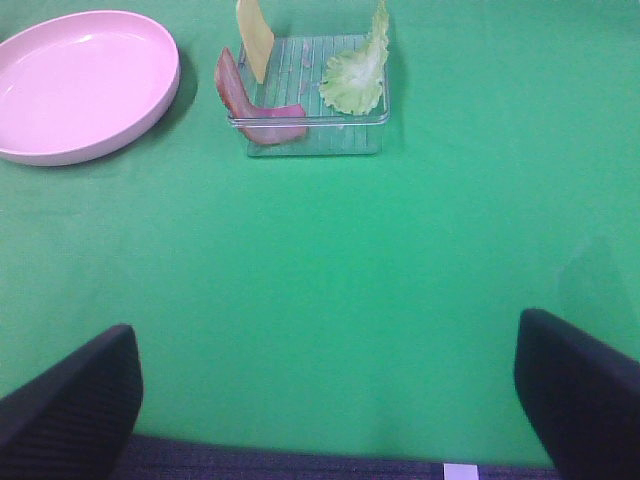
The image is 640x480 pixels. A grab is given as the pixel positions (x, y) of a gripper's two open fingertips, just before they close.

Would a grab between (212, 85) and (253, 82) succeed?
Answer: Yes

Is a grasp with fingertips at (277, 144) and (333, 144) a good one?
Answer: No

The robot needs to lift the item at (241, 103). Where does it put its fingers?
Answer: [[201, 92], [272, 84]]

